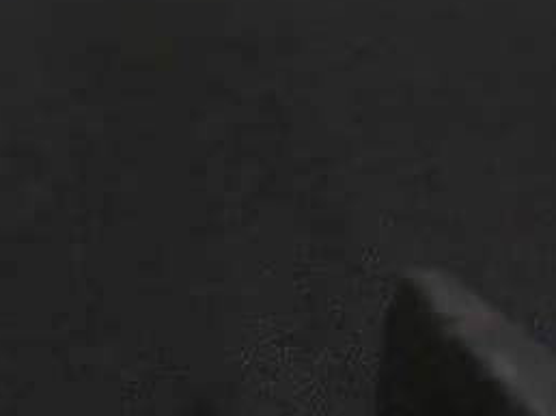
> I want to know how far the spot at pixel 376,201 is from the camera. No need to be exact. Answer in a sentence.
The spot at pixel 376,201 has a depth from the camera of 0.32 m.
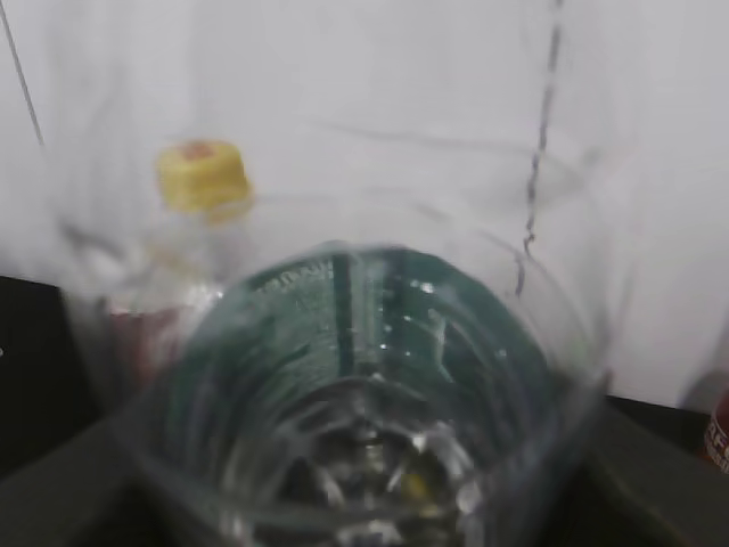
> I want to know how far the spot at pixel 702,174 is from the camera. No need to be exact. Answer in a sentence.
The spot at pixel 702,174 has a depth from the camera of 0.30 m.
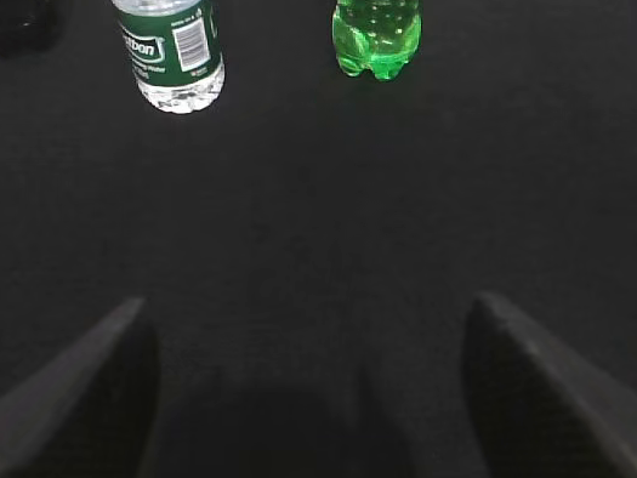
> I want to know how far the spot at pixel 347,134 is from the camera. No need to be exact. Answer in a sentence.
The spot at pixel 347,134 has a depth from the camera of 0.36 m.
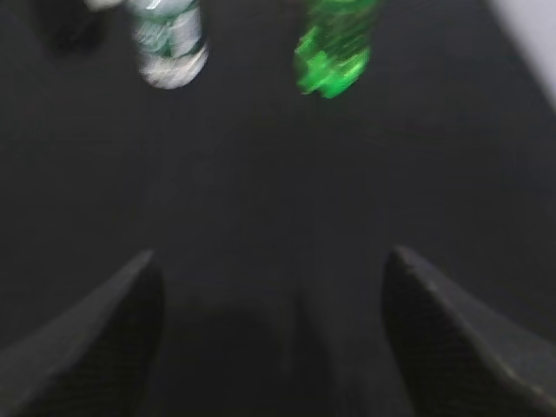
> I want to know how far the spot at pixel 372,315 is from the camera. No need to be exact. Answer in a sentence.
The spot at pixel 372,315 has a depth from the camera of 0.27 m.
